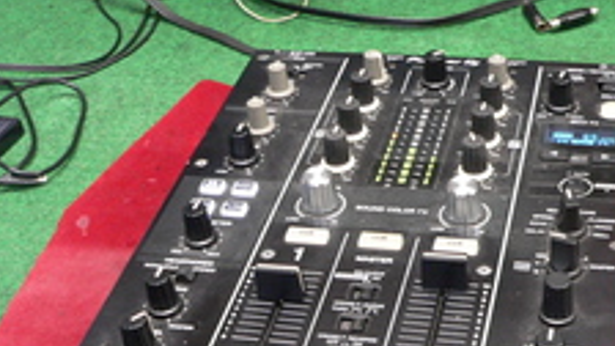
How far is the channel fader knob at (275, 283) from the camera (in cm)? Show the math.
Edge pixels: (253, 282), (303, 282)
Actual size ≈ 2.2 cm
Size in pixels = 303 - 253 = 50 px
Focal length ≈ 1080 px
Depth = focal length * actual size / size in pixels = 1080 * 2.2 / 50 = 47.5 cm
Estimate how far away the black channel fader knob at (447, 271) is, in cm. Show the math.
Edge pixels: (420, 271), (468, 271)
Actual size ≈ 2.1 cm
Size in pixels = 468 - 420 = 48 px
Depth = focal length * actual size / size in pixels = 1080 * 2.1 / 48 = 47.2 cm
